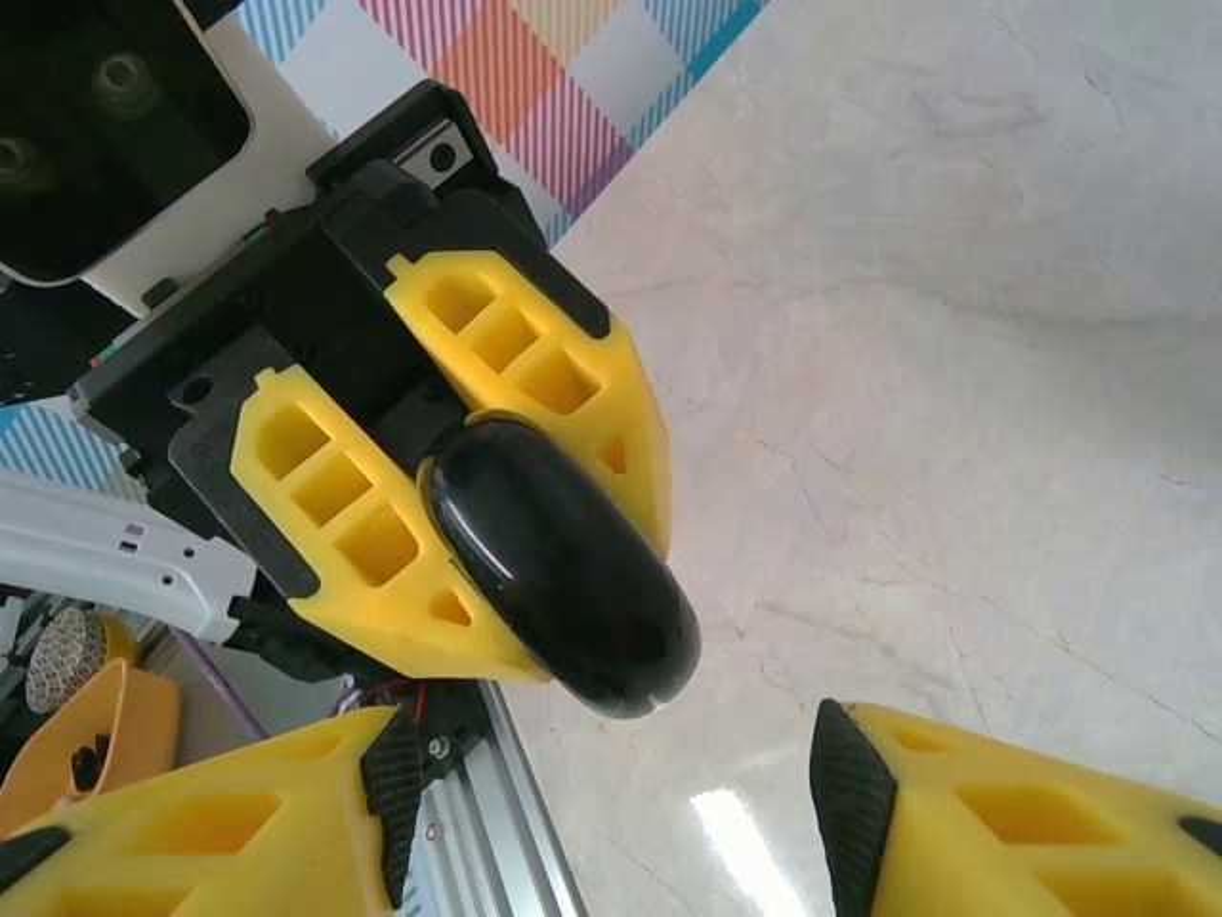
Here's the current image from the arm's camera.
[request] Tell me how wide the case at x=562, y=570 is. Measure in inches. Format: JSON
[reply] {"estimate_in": 0.8}
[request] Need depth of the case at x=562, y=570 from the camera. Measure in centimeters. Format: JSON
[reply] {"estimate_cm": 9.6}
